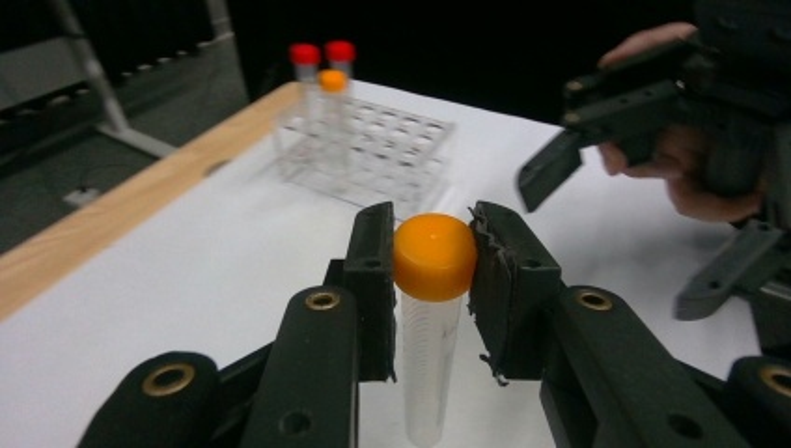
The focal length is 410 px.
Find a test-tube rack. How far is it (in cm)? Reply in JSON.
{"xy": [400, 140], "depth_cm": 35.6}
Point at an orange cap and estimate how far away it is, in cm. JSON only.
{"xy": [435, 256], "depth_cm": 9.3}
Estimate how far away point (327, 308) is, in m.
0.068
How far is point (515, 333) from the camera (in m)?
0.078
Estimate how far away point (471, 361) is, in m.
0.278
